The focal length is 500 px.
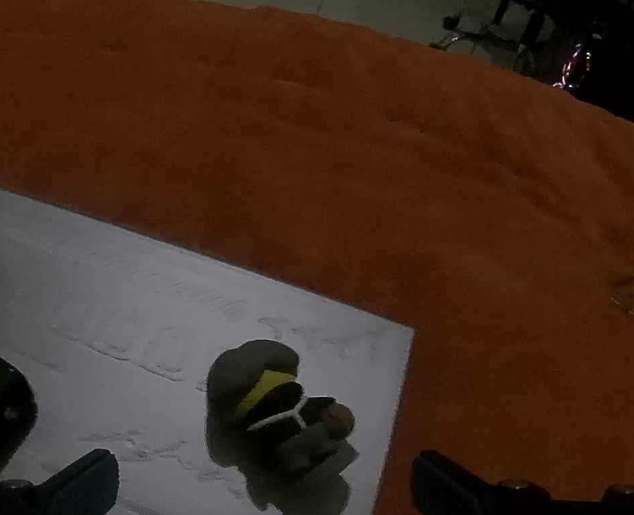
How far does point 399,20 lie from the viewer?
1642mm

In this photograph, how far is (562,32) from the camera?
1.27 meters

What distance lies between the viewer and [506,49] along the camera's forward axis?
160.4 cm

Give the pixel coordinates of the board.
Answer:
(147,301)

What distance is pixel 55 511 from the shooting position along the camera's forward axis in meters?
0.08

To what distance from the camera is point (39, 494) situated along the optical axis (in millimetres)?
77
